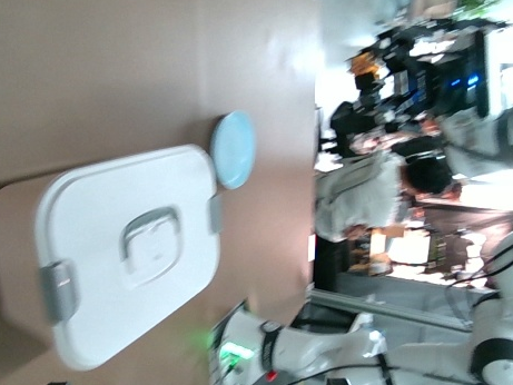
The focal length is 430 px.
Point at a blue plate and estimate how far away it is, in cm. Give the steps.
Position in the image: (234, 135)
Opposite edges: (233, 112), (233, 188)
Apparent size = 188 − 112 = 76 px
Physical size ≈ 18.0 cm
Depth = focal length × physical size ÷ apparent size = 430 × 18.0 ÷ 76 = 101.8 cm
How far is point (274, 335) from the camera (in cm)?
110.4
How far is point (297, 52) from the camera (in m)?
1.374
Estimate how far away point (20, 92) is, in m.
0.556
